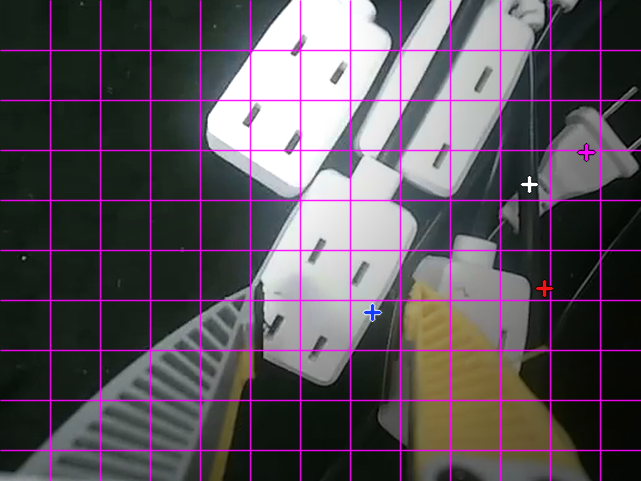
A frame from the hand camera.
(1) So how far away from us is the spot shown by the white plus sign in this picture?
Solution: 16.7 centimeters.
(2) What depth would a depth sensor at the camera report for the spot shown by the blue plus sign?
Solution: 14.4 centimeters.
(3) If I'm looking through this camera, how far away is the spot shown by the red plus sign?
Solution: 17.1 centimeters.
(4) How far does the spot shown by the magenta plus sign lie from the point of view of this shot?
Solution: 17.1 centimeters.
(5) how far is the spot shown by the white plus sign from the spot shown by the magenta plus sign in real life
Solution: 2.1 centimeters.
